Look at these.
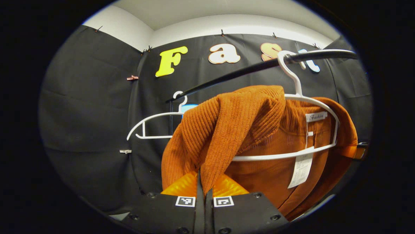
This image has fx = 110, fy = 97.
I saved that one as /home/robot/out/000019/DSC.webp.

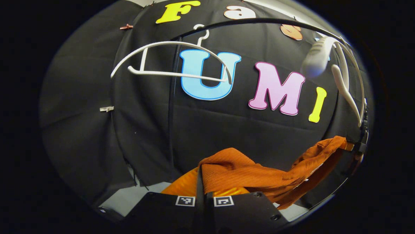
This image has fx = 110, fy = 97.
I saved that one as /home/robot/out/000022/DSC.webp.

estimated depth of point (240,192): 0.078 metres
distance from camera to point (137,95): 0.624 metres
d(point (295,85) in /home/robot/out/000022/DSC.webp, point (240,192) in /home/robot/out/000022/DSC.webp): 0.717 metres
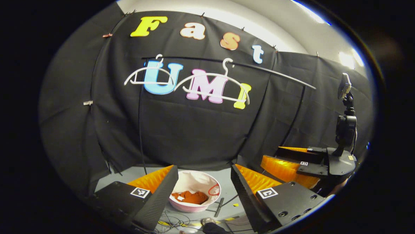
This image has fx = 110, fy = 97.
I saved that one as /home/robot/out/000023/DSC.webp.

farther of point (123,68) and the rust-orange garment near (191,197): the rust-orange garment near (191,197)
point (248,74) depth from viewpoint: 0.990 metres
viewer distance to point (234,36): 0.819 metres
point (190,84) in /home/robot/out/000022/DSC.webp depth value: 0.567 metres
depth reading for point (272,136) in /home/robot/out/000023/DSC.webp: 0.963 metres
